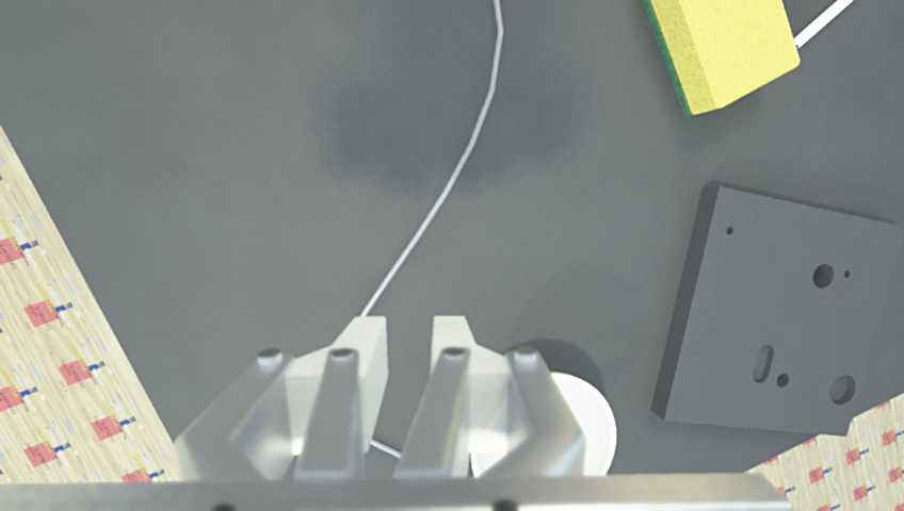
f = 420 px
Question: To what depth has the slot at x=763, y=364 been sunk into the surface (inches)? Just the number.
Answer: 0.2

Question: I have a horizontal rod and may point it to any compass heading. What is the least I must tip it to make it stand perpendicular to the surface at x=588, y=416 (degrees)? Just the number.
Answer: 32

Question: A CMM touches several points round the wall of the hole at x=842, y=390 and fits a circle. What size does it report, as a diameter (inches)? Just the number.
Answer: 1.0

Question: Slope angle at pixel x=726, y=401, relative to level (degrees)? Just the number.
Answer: 0

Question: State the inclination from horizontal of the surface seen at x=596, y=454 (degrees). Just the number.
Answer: 69

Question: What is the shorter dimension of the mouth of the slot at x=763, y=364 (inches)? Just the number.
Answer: 0.6

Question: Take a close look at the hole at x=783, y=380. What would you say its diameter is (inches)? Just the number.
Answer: 0.5

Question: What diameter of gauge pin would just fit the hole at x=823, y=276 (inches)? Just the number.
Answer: 0.8

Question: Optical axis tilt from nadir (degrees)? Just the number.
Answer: 13

